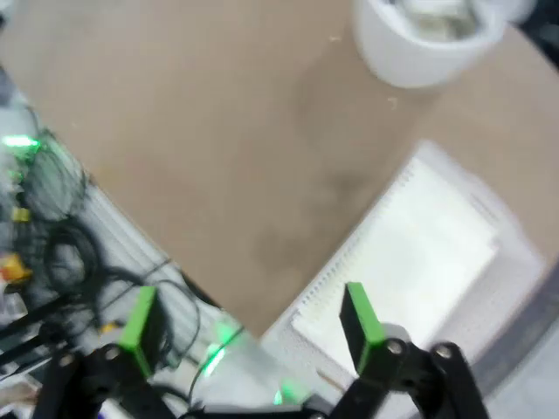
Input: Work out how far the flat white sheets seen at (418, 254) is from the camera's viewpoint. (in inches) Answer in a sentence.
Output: Relative to the camera, the flat white sheets seen at (418, 254) sits at a depth of 14.6 in.
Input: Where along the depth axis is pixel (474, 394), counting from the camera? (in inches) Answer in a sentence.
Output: In camera coordinates, pixel (474, 394) has a depth of 2.6 in.
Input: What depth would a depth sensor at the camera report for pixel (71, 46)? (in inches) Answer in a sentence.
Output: Pixel (71, 46) lies at roughly 16.6 in from the camera.
